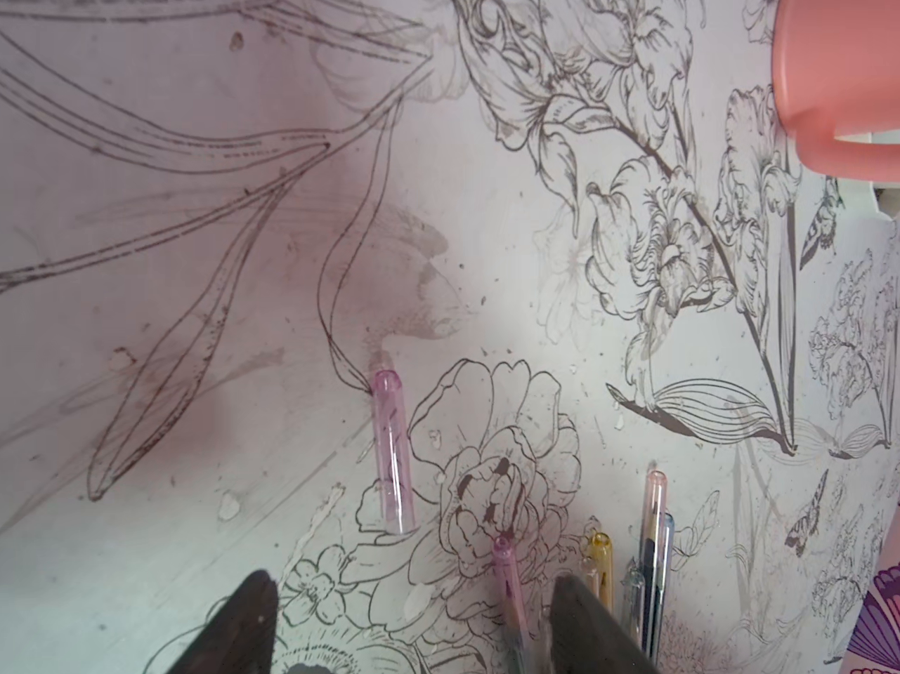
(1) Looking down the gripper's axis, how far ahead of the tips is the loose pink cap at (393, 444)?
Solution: approx. 2.2 in
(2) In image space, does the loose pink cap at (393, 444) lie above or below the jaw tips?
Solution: above
